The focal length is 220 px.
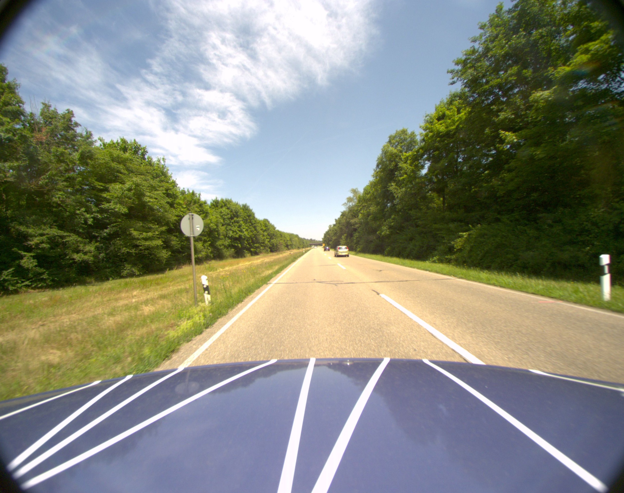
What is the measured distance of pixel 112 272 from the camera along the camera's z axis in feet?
60.1

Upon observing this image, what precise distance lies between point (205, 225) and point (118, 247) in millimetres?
17842

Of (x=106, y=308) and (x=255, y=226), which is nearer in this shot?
(x=106, y=308)

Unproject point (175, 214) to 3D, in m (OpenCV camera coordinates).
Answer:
(-16.53, -4.07, 26.22)

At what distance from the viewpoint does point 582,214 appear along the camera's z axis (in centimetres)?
871

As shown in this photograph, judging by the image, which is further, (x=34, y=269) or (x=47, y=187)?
(x=47, y=187)

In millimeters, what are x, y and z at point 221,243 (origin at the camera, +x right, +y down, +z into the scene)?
(-16521, -1048, 39288)

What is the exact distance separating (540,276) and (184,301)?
1531 cm

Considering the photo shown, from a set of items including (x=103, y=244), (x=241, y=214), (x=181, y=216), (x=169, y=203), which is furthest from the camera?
(x=241, y=214)

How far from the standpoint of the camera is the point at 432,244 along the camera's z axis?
61.9 ft

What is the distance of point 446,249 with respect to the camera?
17.1 metres

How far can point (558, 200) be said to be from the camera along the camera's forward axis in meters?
11.1

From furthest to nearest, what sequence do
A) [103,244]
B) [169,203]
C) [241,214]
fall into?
[241,214] > [169,203] > [103,244]

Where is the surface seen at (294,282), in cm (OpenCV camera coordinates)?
(-89, 155, 1020)

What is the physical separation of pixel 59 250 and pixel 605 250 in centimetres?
2763

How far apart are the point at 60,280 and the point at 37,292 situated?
1.21 metres

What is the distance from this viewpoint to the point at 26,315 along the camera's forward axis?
24.9 ft

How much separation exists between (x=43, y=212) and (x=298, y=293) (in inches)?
832

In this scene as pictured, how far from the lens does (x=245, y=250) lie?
56.0 meters

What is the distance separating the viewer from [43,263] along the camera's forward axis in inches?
549

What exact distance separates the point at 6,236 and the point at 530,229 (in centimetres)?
3373

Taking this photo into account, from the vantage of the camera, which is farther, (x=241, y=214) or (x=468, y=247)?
(x=241, y=214)

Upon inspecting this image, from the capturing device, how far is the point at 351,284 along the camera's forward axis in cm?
923
